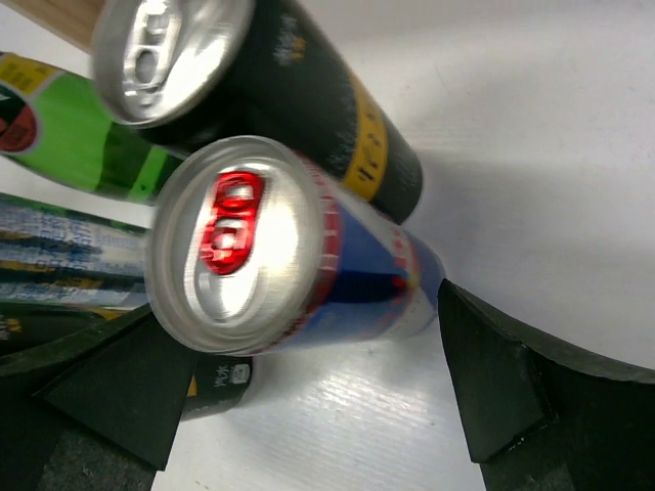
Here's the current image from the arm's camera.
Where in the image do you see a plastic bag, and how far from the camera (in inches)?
This photo doesn't show any plastic bag.
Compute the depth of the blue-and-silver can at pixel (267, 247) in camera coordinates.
3.7 inches.
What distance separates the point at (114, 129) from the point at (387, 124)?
6.6 inches.
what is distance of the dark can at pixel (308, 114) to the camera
4.8 inches.
